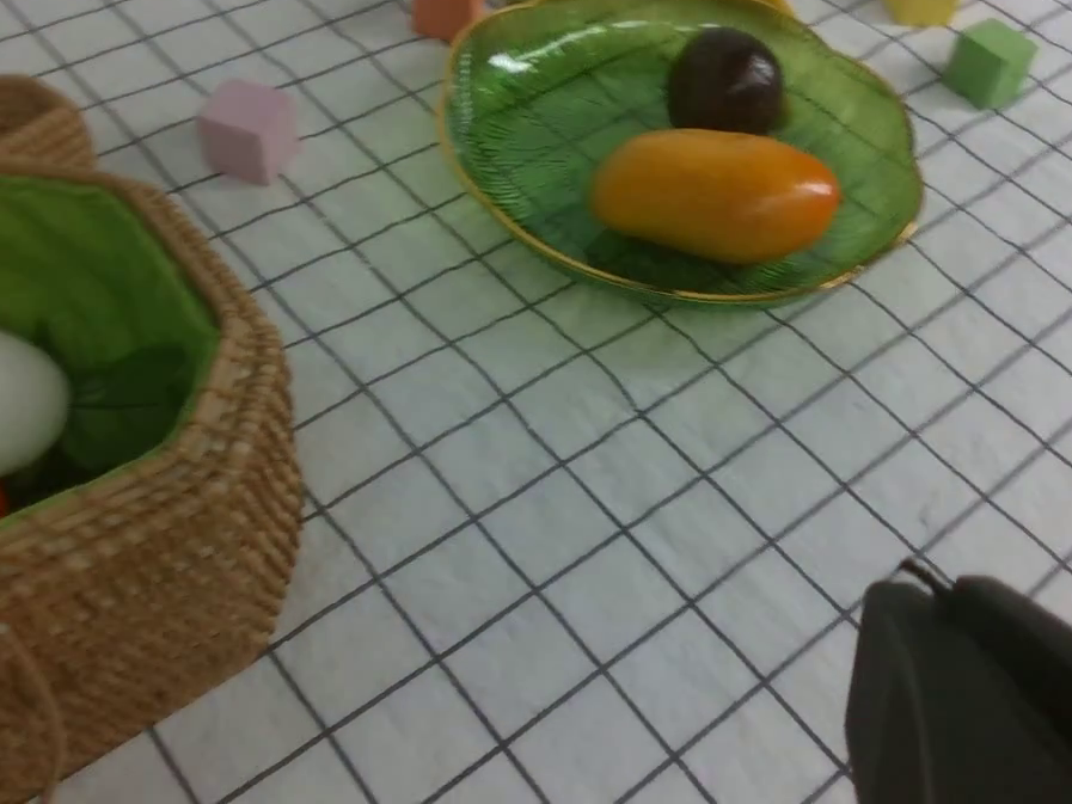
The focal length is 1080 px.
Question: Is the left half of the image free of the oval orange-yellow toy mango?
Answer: Yes

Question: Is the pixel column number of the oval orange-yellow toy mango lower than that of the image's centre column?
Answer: No

